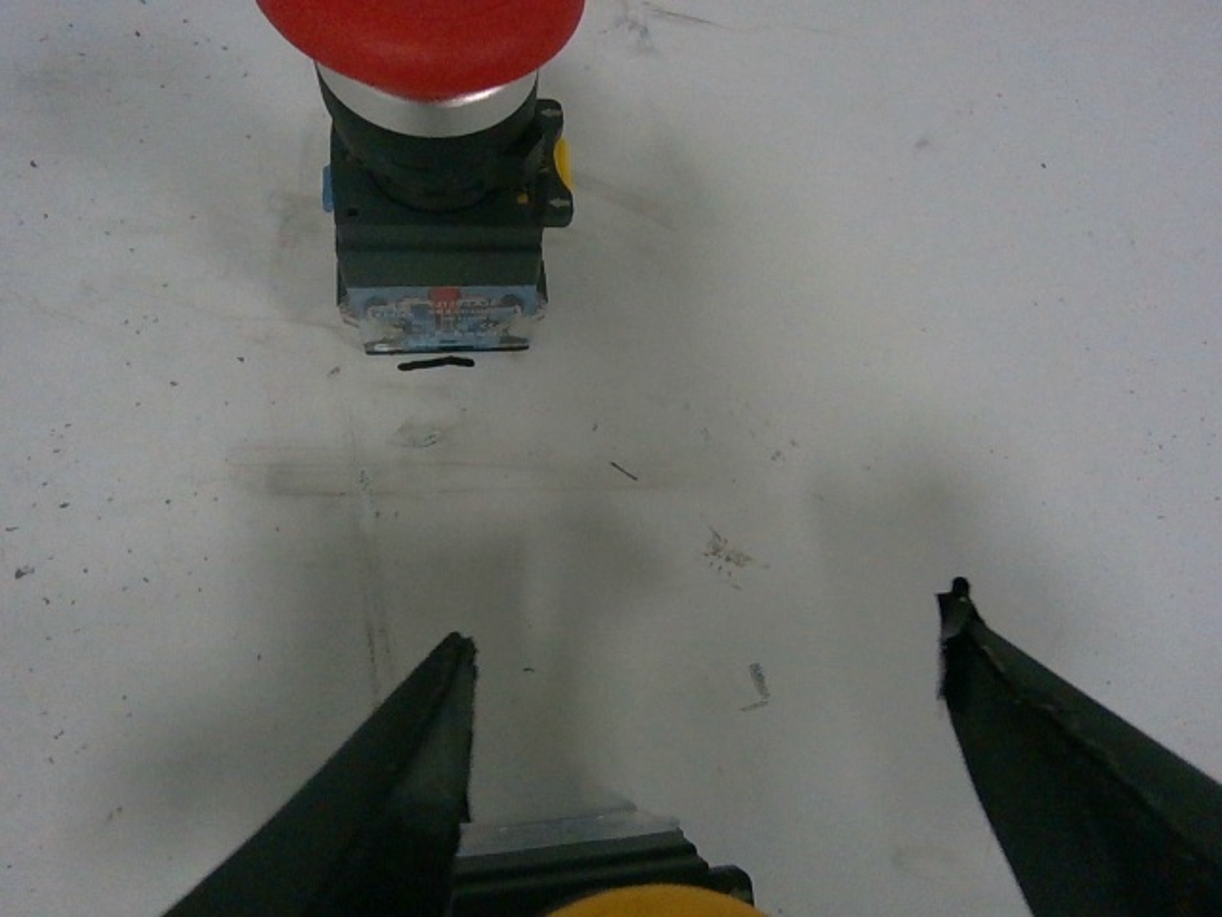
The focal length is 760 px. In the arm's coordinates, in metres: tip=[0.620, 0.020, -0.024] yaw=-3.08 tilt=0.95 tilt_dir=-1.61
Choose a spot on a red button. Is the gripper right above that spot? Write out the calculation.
Red button: pixel (417, 48)
Where the gripper would land: (621, 682)
Offset right in the image ≈ -0.036 m
Offset up in the image ≈ 0.055 m
Image right, in the arm's axes = (cos(yaw), sin(yaw)) = (cos(-3.08), sin(-3.08)) = (-0.998, -0.062)
Image up, in the arm's axes = (-sin(yaw), cos(yaw)) = (0.062, -0.998)
Move = offset right × image right + offset up × image up = -0.036 × (-0.998, -0.062) + 0.055 × (0.062, -0.998) = (0.039, -0.053) m
Goal = tip + move = (0.620, 0.020) + (0.039, -0.053) = (0.659, -0.033) m
Length of the move = √(0.039² + (-0.053)²) = 0.066 m
Lined up (within 0.02 m)? 0.066 ≥ 0.02, so no
